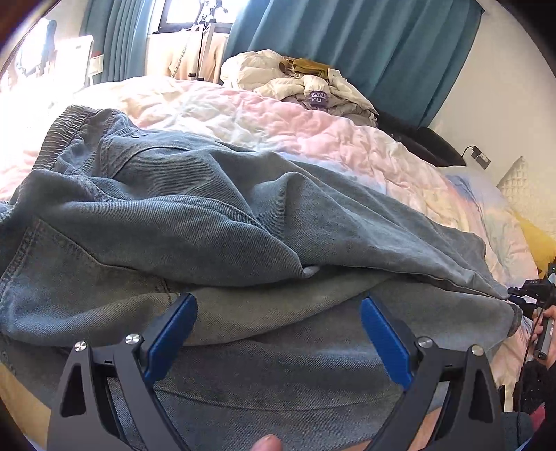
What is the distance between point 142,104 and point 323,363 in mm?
497

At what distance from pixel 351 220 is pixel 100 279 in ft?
0.698

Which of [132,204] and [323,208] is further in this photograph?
[323,208]

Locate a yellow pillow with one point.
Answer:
(535, 239)

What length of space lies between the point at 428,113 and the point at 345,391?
208.8 centimetres

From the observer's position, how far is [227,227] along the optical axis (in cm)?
12.2

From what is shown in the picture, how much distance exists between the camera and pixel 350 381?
0.423ft

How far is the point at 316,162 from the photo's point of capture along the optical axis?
35.8 centimetres

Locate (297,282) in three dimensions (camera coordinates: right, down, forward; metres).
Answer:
(0.015, 0.035, 0.160)

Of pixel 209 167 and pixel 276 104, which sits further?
pixel 276 104

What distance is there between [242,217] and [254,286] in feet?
0.167

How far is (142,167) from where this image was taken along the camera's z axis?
13.9cm

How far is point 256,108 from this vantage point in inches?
16.57

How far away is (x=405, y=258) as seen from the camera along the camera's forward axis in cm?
19.1

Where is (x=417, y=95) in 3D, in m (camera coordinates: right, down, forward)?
(1.146, -1.162, 1.157)

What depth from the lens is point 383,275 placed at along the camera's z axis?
0.643ft

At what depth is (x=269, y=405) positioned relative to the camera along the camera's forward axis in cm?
10.9
